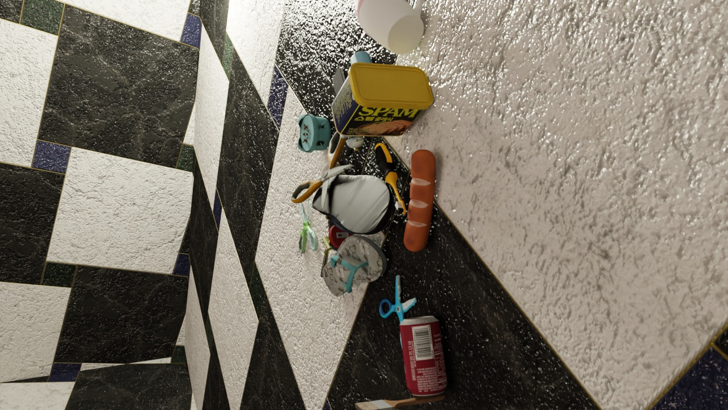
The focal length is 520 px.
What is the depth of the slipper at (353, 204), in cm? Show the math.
Opposite edges: (312, 205), (393, 205)
Real size parallel to the image plane ≈ 15.4 cm
Apparent size = 393 - 312 = 81 px
Distance = focal length * real size / apparent size = 520 * 15.4 / 81 = 98.9 cm
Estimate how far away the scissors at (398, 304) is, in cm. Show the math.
Opposite edges: (400, 277), (379, 313)
Real size parallel to the image plane ≈ 7.5 cm
Apparent size = sqrt((400 - 379)^2 + (313 - 277)^2) = 42 px
Distance = focal length * real size / apparent size = 520 * 7.5 / 42 = 92.9 cm
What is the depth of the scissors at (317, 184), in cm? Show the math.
Opposite edges: (345, 136), (297, 203)
Real size parallel to the image plane ≈ 17.2 cm
Apparent size = sqrt((345 - 297)^2 + (203 - 136)^2) = 82 px
Distance = focal length * real size / apparent size = 520 * 17.2 / 82 = 109.1 cm
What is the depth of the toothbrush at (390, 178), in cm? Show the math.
Opposite edges: (378, 142), (402, 213)
Real size parallel to the image plane ≈ 12.9 cm
Apparent size = sqrt((402 - 378)^2 + (213 - 142)^2) = 75 px
Distance = focal length * real size / apparent size = 520 * 12.9 / 75 = 89.4 cm
